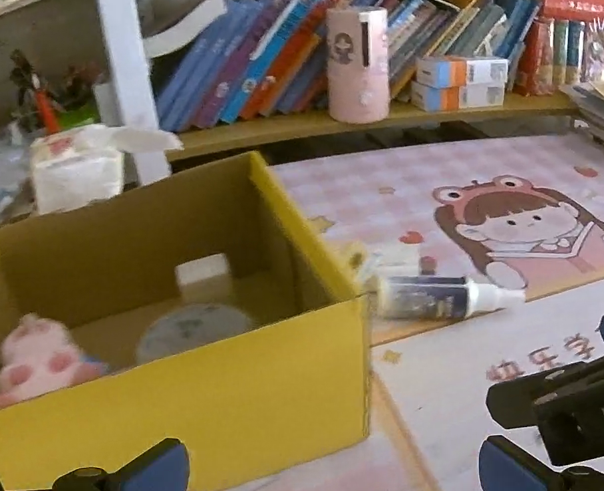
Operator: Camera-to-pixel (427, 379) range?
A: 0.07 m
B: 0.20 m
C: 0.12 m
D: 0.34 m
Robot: D
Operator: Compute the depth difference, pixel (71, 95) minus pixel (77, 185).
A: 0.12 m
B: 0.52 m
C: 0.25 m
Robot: C
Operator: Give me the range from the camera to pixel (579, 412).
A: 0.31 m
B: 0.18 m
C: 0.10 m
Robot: C
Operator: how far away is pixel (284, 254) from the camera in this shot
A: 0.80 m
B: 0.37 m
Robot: B
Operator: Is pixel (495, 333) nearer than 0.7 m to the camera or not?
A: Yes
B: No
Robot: A
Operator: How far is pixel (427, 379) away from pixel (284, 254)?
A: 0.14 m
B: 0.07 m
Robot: A
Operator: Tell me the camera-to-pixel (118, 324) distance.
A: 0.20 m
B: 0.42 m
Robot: B
